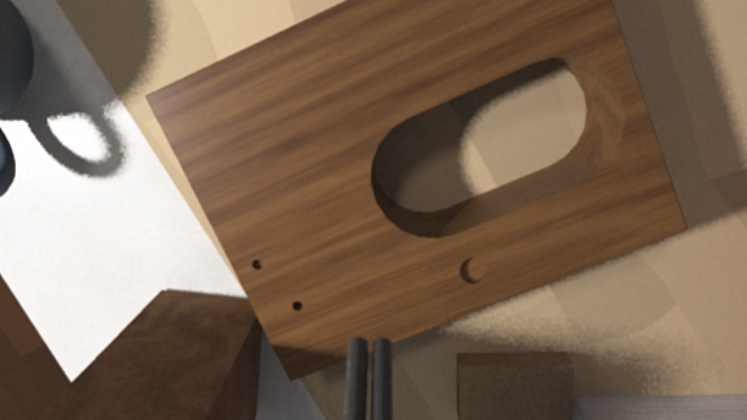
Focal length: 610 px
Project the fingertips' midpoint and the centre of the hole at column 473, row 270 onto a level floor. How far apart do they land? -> 0.053 metres.
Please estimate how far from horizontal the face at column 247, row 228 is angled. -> 0°.
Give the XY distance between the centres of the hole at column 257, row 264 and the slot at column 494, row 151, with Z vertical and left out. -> 0.110 metres.
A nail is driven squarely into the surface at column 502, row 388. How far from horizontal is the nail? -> 90°.
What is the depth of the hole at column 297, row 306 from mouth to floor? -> 0.007 metres.
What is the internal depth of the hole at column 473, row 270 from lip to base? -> 0.004 metres.
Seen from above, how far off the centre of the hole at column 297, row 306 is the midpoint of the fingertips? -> 0.062 metres.
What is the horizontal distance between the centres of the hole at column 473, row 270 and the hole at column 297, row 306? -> 0.078 metres.
